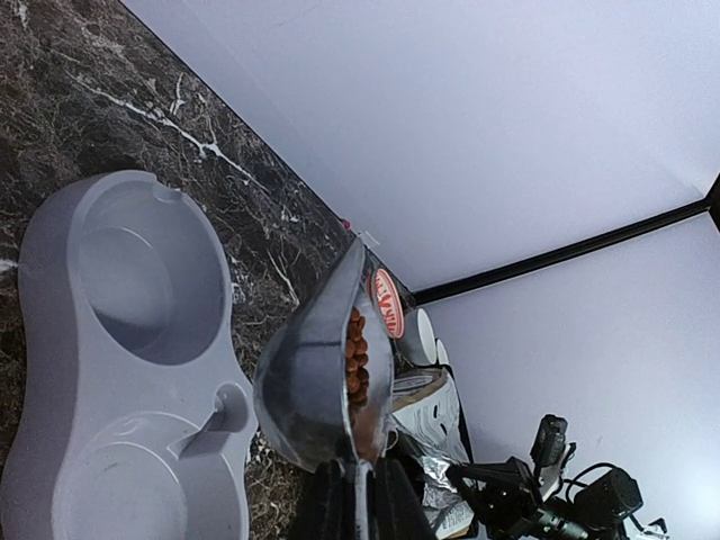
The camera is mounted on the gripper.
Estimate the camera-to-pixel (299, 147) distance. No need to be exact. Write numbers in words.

fifty-seven centimetres

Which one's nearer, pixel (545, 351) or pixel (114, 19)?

pixel (114, 19)

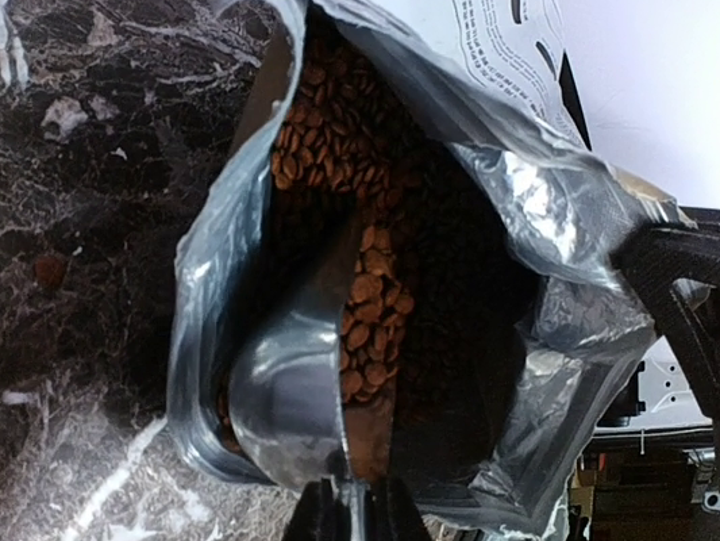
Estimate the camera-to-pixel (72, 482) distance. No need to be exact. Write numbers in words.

eleven centimetres

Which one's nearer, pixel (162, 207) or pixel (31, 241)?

pixel (31, 241)

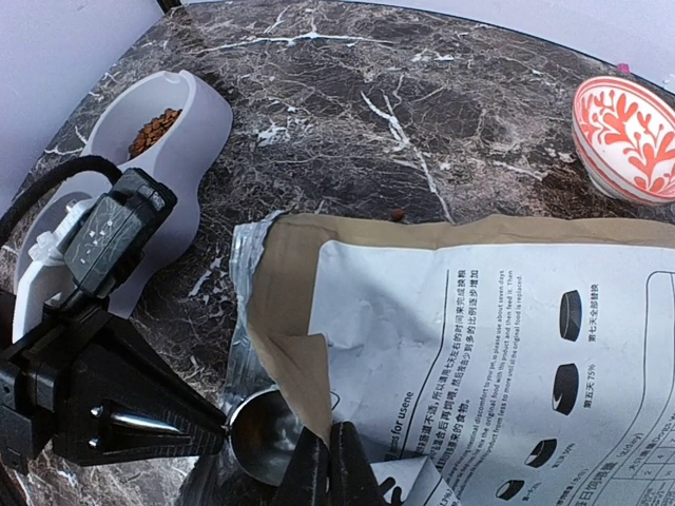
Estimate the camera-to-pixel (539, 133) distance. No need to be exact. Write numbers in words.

twenty-six centimetres

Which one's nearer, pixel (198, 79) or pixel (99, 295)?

pixel (99, 295)

